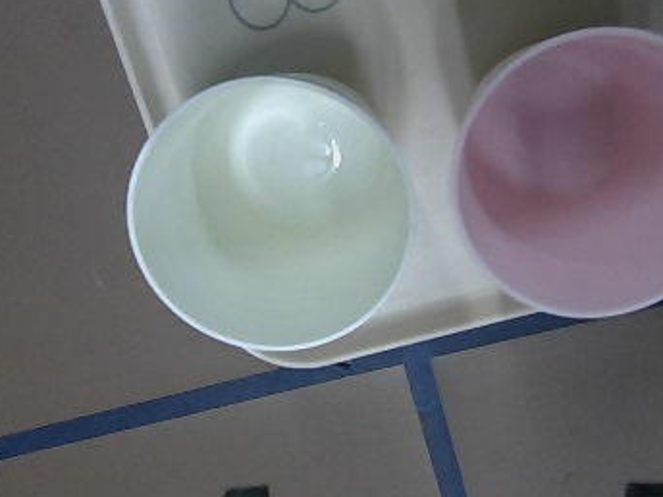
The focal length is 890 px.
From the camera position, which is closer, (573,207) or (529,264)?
(529,264)

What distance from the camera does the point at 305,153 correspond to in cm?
31.6

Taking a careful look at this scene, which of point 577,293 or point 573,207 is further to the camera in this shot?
point 573,207

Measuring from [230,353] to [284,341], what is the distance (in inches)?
2.79

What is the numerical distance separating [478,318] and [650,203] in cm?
9.1

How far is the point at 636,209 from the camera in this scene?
0.266m

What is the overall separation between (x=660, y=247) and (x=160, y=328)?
0.187 meters

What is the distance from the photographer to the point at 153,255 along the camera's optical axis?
281 mm

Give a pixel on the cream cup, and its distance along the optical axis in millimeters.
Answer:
(268, 210), 323 millimeters

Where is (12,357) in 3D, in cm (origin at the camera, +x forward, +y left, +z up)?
(35.3, 12.2, -4.2)

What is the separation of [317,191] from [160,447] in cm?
12.4

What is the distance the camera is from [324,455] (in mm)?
356

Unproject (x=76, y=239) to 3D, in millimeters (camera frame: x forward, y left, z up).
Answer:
(335, 94, 3)

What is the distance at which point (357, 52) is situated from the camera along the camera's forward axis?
1.001 ft

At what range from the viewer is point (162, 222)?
289 millimetres

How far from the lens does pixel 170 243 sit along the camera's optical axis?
0.951ft

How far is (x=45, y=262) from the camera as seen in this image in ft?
1.113

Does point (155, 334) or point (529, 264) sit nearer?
point (529, 264)
